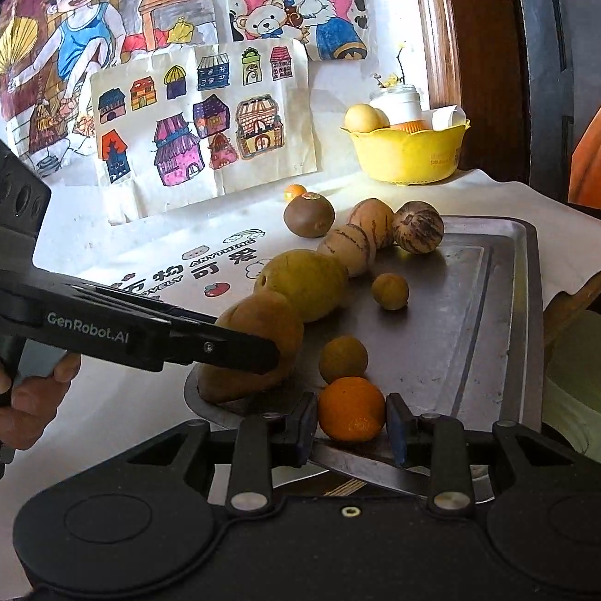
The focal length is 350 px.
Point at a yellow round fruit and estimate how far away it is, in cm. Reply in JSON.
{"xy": [343, 358], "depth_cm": 18.8}
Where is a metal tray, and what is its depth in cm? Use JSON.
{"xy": [461, 353], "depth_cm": 20.2}
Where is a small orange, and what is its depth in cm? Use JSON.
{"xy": [351, 405], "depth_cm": 13.6}
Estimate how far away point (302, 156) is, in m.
0.556
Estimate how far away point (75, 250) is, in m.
0.416
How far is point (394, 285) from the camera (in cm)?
24.4
